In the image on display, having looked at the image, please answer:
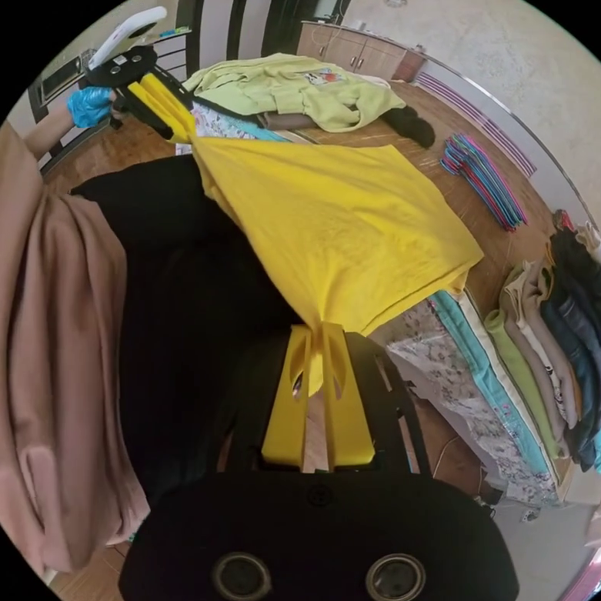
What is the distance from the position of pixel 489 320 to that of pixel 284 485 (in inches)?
23.56

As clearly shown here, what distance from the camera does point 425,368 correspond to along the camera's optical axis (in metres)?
0.647

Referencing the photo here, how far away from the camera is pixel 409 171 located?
0.515m

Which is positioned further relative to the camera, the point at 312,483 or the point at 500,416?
the point at 500,416

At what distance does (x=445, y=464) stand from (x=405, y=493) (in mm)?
1485

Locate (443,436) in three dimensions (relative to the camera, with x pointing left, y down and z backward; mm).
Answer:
(-840, 782, -922)

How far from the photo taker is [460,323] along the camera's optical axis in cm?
43.4

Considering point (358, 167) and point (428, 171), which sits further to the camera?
point (428, 171)

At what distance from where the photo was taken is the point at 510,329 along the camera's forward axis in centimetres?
36.2

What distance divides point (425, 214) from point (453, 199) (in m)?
0.269

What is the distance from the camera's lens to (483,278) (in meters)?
0.468

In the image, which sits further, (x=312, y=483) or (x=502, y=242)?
(x=502, y=242)

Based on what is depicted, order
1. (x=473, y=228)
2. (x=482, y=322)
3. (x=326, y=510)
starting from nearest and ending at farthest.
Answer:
1. (x=326, y=510)
2. (x=482, y=322)
3. (x=473, y=228)

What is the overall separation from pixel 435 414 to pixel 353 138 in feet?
4.495

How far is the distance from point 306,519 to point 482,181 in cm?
105.2

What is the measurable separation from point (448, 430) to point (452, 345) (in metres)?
0.916

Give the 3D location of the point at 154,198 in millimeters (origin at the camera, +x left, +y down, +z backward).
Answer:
(225, -162, -275)

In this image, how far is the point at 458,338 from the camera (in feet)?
1.493

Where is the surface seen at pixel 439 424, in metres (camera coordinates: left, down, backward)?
(-0.801, 0.700, -0.948)

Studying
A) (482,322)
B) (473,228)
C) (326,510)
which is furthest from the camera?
(473,228)

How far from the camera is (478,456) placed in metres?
0.830

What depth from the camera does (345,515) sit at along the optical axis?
0.033 metres

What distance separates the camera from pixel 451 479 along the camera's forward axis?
0.820 m
